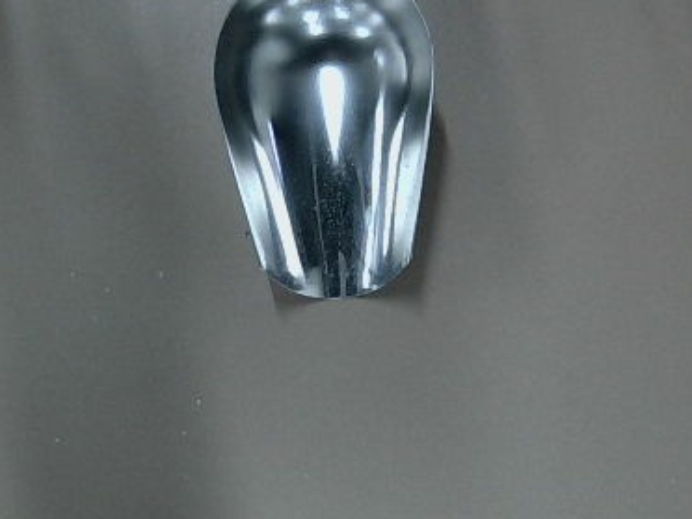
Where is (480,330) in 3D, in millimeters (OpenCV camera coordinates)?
(62, 33, 402)

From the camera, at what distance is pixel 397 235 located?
0.387m

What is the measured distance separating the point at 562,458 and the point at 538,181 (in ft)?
0.421

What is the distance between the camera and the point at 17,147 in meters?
0.420

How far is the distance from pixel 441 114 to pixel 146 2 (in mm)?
155

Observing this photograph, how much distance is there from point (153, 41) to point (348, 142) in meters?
0.117

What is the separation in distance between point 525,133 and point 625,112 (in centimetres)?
4.7

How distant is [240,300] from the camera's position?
0.407 meters

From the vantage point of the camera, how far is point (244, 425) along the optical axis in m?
0.399

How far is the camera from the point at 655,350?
1.307 feet

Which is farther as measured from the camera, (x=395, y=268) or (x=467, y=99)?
(x=467, y=99)

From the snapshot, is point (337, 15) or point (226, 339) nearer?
point (337, 15)

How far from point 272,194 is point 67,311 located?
11.7cm

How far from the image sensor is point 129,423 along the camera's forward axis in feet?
1.315

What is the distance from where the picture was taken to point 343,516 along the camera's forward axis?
1.288 ft

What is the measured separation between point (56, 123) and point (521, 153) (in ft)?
0.739

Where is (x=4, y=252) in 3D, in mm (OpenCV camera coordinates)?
(-167, -4, 413)

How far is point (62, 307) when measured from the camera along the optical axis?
0.409 m

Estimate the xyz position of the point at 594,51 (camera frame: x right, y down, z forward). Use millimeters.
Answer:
(116, -97, 417)

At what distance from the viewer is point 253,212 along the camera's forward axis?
0.388 metres
